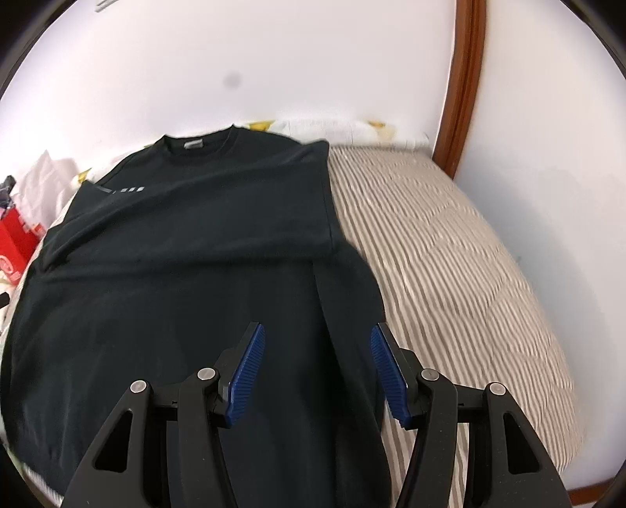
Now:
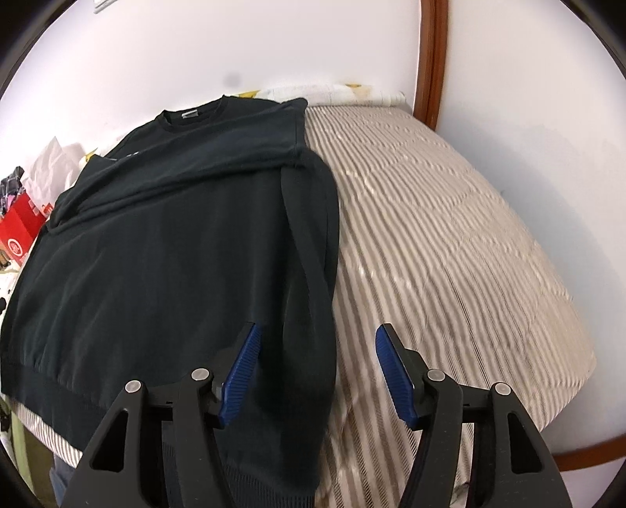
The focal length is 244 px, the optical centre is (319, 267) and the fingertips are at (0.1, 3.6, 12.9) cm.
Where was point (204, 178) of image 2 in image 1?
[219, 262]
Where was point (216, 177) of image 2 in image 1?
[234, 262]
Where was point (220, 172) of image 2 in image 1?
[239, 258]
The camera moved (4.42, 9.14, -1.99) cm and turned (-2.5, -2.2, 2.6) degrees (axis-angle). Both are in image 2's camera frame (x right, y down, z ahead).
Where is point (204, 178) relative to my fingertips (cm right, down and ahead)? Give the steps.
Same point in image 1: (219, 262)
Lens distortion: too large to triangulate
Depth by eye ~ 23.4 cm
Right of the camera ~ -12.7 cm
Down from the camera ~ -9.9 cm
Offset = (right, down, depth) - fingertips = (-12.7, -9.9, 23.4) - (0.1, 3.6, 12.9) = (-12.8, -13.5, 10.5) cm
Would the fingertips close on that exact spot? no
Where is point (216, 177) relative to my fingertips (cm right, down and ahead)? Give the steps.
Same point in image 1: (234, 262)
Lens distortion: too large to triangulate
Depth by eye ~ 23.5 cm
Right of the camera ~ -11.2 cm
Down from the camera ~ -9.9 cm
Offset = (right, down, depth) - fingertips = (-11.2, -9.9, 23.5) - (0.1, 3.6, 12.9) = (-11.3, -13.5, 10.6) cm
Would the fingertips close on that exact spot? no
